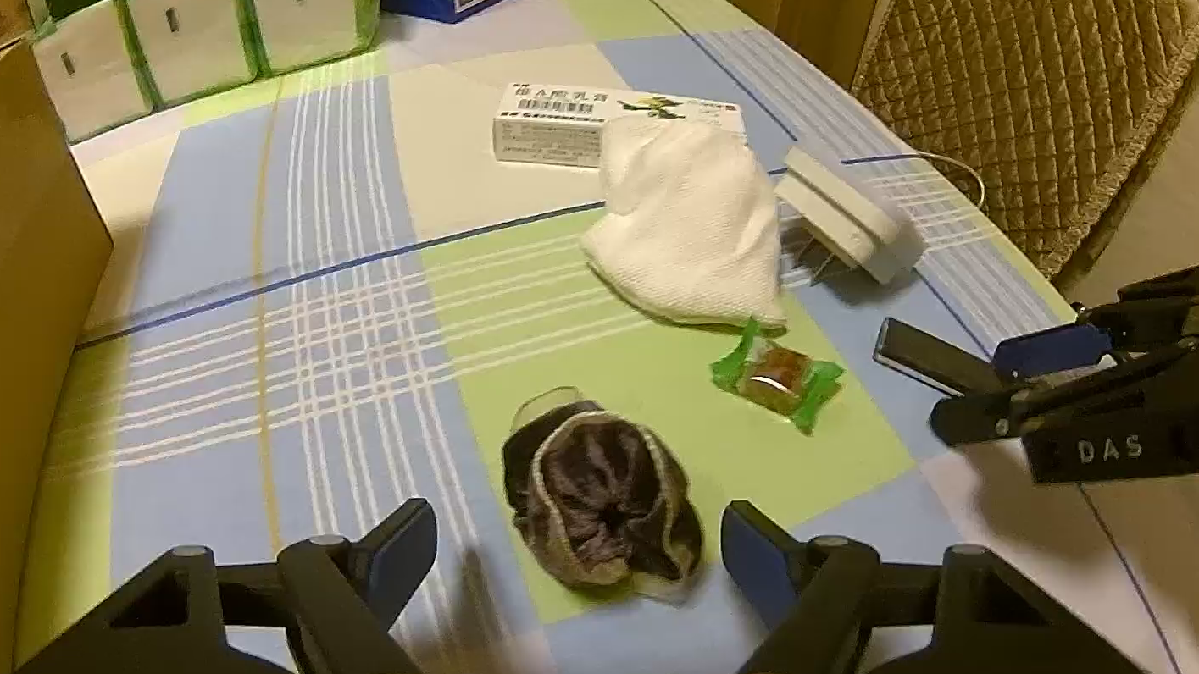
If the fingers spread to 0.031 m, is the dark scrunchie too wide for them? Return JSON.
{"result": true}
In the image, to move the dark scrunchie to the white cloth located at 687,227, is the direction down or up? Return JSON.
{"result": "up"}
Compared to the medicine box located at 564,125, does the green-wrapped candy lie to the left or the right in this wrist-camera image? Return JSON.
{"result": "right"}
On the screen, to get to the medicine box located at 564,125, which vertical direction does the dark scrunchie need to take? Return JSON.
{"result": "up"}
